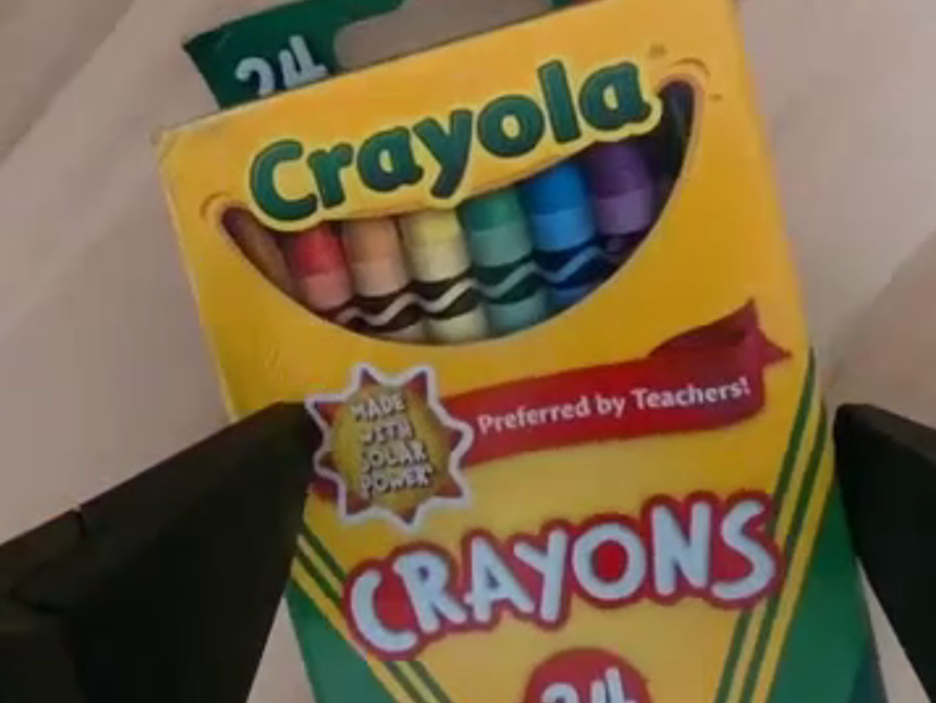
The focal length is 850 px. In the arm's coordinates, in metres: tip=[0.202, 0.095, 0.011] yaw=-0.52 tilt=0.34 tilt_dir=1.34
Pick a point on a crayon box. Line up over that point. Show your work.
Crayon box: pixel (483, 245)
Spot straight below the gripper: (578, 449)
Error right in the image: about -0.011 m
Error up in the image: about 0.026 m
Image right, in the arm's axes = (cos(yaw), sin(yaw)) = (cos(-0.52), sin(-0.52)) = (0.868, -0.497)
Image up, in the arm's axes = (-sin(yaw), cos(yaw)) = (0.497, 0.868)
Move = error right * image right + error up * image up = -0.011 * (0.868, -0.497) + 0.026 * (0.497, 0.868) = (0.003, 0.028) m
Goal = tip + move = (0.202, 0.095) + (0.003, 0.028) = (0.205, 0.123) m
Distance to move = sqrt(0.003^2 + 0.028^2) = 0.028 m
Lined up to begin with (within 0.02 m)? 0.028 >= 0.02, so no
